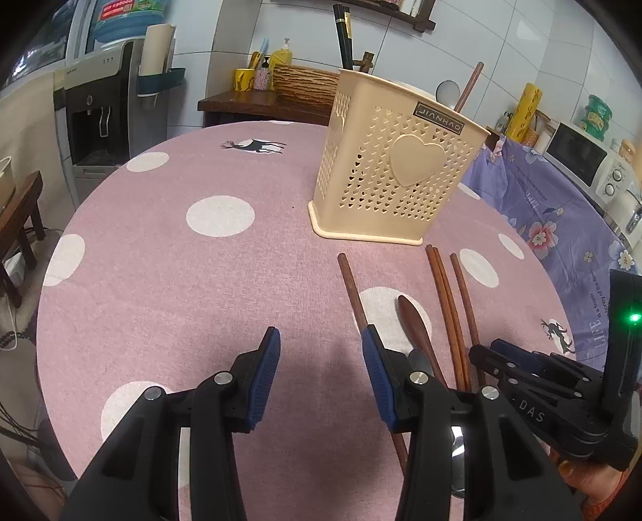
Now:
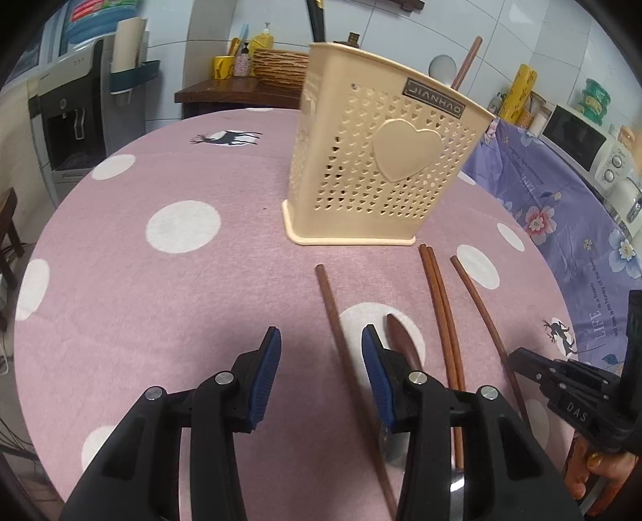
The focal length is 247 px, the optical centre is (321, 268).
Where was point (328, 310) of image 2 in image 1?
[349, 289]
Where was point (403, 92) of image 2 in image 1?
[414, 113]
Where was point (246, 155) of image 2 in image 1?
[273, 162]
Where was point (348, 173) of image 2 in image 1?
[369, 177]
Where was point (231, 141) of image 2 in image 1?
[258, 149]
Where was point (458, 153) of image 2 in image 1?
[458, 164]
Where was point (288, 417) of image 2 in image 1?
[314, 375]
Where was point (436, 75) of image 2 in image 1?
[442, 98]
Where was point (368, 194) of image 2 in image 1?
[384, 196]
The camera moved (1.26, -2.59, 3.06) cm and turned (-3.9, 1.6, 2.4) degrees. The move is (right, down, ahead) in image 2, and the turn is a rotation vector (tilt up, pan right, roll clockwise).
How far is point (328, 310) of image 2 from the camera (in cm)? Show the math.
In image 1: (349, 289)
Lens distortion: small
Corrected for the turn = (349, 289) rotated by (3.9, -1.6, -2.4) degrees = (342, 271)
Parallax in y = 271 - 310 = -39 px
Pixels from centre = 271 - 268 = 3 px
Depth = (focal length × move down - pixels from centre × move ahead) / parallax = (247 × (-2.59) - 3 × 3.06) / (-39) = (-639.73 - 9.18) / (-39) = -648.91 / (-39) = 16.6 cm
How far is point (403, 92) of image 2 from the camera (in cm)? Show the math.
In image 1: (414, 113)
Lens distortion: too large to triangulate
Estimated depth ≈ 11.2 cm
